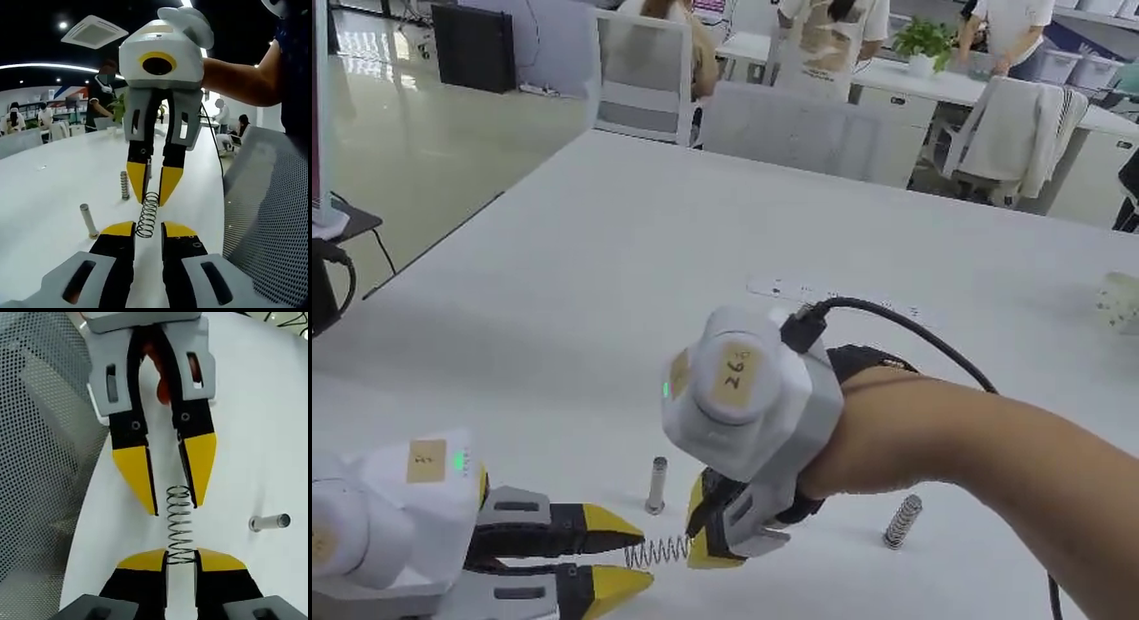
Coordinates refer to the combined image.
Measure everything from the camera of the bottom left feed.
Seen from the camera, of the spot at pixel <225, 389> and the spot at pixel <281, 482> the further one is the spot at pixel <225, 389>.
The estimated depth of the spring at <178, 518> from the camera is 19cm.
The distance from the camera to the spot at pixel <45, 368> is 18cm.
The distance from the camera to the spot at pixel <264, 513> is 18cm.
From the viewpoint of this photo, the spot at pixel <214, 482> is 20cm away.
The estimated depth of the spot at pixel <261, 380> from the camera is 24cm.
